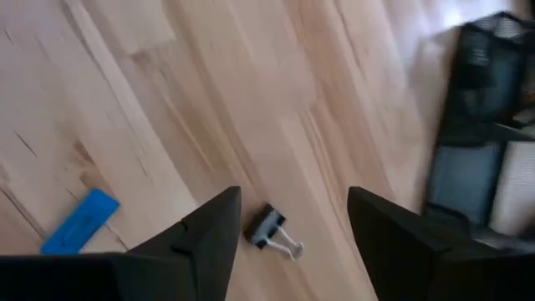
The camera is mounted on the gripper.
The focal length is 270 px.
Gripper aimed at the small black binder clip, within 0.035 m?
no
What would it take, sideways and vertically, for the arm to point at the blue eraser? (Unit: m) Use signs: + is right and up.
(-0.139, -0.051)
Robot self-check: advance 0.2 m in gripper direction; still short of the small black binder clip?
no
